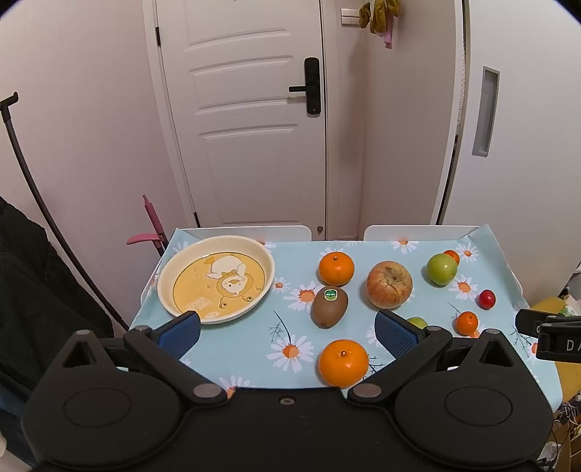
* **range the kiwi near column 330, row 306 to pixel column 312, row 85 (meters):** 1.074
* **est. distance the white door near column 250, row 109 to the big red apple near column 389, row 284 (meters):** 1.122
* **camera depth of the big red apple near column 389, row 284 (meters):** 0.365
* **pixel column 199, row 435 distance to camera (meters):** 0.045
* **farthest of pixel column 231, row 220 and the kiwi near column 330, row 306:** pixel column 231, row 220
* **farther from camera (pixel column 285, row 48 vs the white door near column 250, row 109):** white door near column 250, row 109
